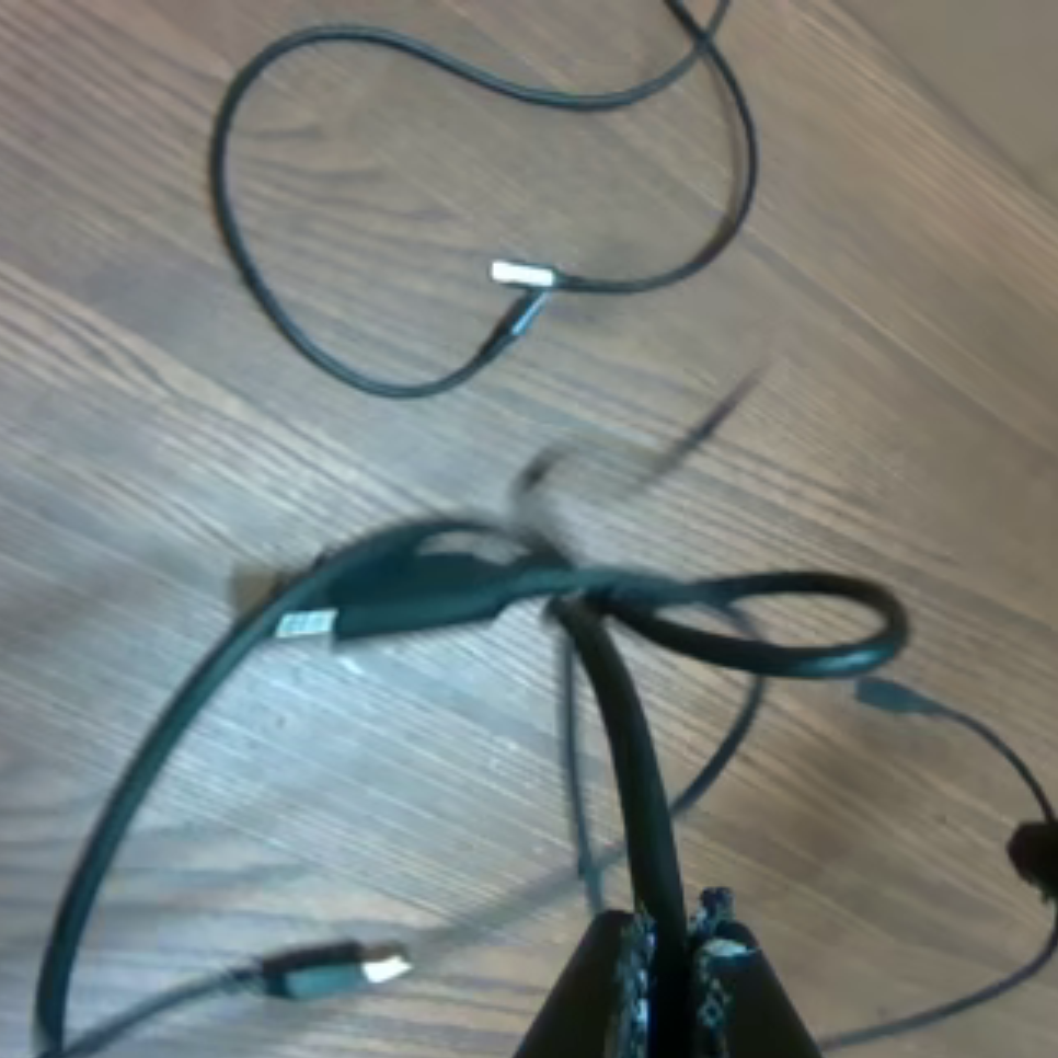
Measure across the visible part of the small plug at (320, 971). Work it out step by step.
Physical size: about 5.7 cm
Opposite edges: (260, 981), (406, 957)
Size in the image = sqrt((406 - 260)^2 + (981 - 957)^2) = 148 px
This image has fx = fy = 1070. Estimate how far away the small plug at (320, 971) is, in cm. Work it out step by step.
Depth = focal length * physical size / size in the image = 1070 * 5.7 / 148 = 41.2 cm
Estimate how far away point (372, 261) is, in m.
0.47
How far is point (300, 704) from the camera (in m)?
0.44
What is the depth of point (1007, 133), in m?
0.65
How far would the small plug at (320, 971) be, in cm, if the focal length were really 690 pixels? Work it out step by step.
Depth = focal length * physical size / size in the image = 690 * 5.7 / 148 = 26.6 cm
